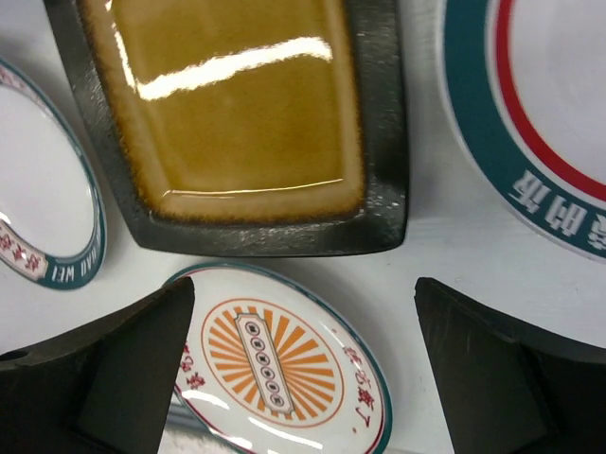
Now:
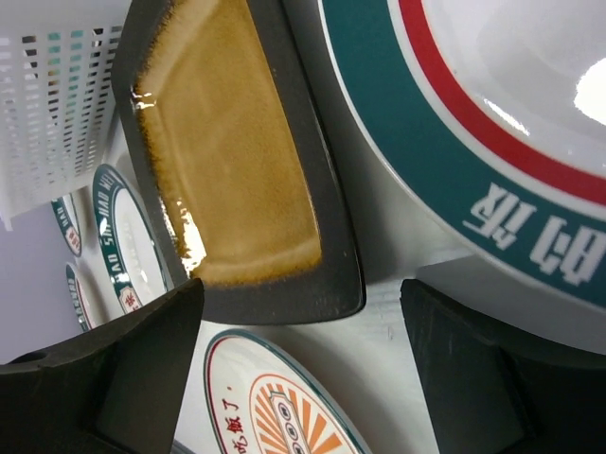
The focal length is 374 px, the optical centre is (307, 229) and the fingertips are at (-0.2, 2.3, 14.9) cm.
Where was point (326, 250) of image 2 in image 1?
[369, 199]
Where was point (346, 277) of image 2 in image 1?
[389, 222]
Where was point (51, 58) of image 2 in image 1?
out of view
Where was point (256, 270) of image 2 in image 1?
[257, 208]
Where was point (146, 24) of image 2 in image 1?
out of view
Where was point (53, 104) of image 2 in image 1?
out of view
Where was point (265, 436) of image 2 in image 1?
[218, 352]
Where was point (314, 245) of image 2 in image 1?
[344, 192]
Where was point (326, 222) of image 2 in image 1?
[377, 174]
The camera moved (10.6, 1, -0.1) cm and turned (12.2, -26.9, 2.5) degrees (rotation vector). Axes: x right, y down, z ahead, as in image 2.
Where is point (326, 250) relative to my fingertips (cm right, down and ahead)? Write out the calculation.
Same point in image 1: (369, 199)
Lens distortion: small
Without the rotation = (369, 199) rotated by (-12.2, 26.9, -2.5) degrees = (584, 275)
Parallax in x = 584 − 326 = 258 px
Pixels from centre = 584 − 307 = 277 px
Depth = (focal length × move right − pixels from centre × move ahead) ÷ parallax = (374 × 10.6 − 277 × (-0.1)) ÷ 258 = (3964.4 − (-27.7)) ÷ 258 = 3992.1 ÷ 258 = 15.5 cm
Right of the camera = (x − centre x) × depth ÷ focal length = (326 − 307) × 15.5 ÷ 374 = 0.8 cm
Down from the camera = (y − centre y) × depth ÷ focal length = (250 − 229) × 15.5 ÷ 374 = 0.9 cm
From the fingertips = (right, down, depth) − fingertips = (0.8, 0.9, 15.5) − (-0.2, 2.3, 14.9) = (1.0, -1.4, 0.6) cm
If I closed now, would that point be between the fingertips? maybe
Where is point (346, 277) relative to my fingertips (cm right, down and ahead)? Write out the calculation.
Same point in image 1: (389, 222)
Lens distortion: small
Without the rotation = (389, 222) rotated by (-12.2, 26.9, -2.5) degrees = (619, 304)
Parallax in x = 619 − 346 = 273 px
Pixels from centre = 619 − 307 = 312 px
Depth = (focal length × move right − pixels from centre × move ahead) ÷ parallax = (374 × 10.6 − 312 × (-0.1)) ÷ 273 = (3964.4 − (-31.2)) ÷ 273 = 3995.6 ÷ 273 = 14.6 cm
Right of the camera = (x − centre x) × depth ÷ focal length = (346 − 307) × 14.6 ÷ 374 = 1.5 cm
Down from the camera = (y − centre y) × depth ÷ focal length = (277 − 229) × 14.6 ÷ 374 = 1.9 cm
From the fingertips = (right, down, depth) − fingertips = (1.5, 1.9, 14.6) − (-0.2, 2.3, 14.9) = (1.7, -0.4, -0.3) cm
If I closed now, would that point be between the fingertips? yes
